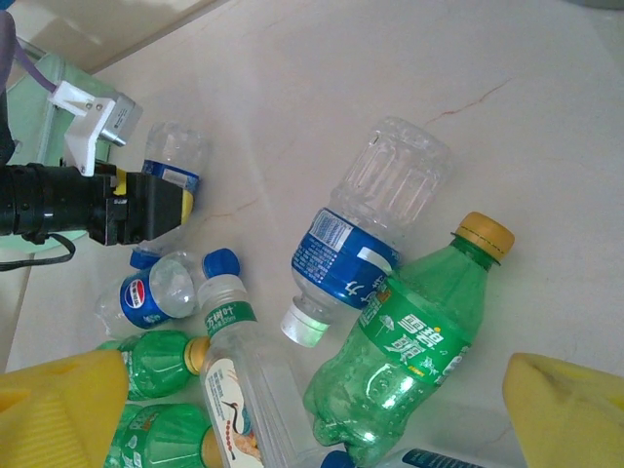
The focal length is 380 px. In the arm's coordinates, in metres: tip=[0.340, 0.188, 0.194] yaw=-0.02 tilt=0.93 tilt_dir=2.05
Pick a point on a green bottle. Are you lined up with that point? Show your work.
Green bottle: at (414, 370)
Going straight down, the gripper lands at: (449, 364)
Offset right in the picture ≈ -0.016 m
Offset up in the picture ≈ -0.003 m
Picture right, in the arm's axes = (cos(yaw), sin(yaw)) = (cos(-0.02), sin(-0.02)) = (1.000, -0.020)
Picture up, in the arm's axes = (-sin(yaw), cos(yaw)) = (0.020, 1.000)
Move = offset right × picture right + offset up × picture up = -0.016 × (1.000, -0.020) + (-0.003) × (0.020, 1.000) = (-0.016, -0.003) m
New position = tip + move = (0.340, 0.188) + (-0.016, -0.003) = (0.324, 0.185) m
Length of the move = √((-0.016)² + (-0.003)²) = 0.016 m
Lined up (within 0.02 m)? 0.016 < 0.02, so yes
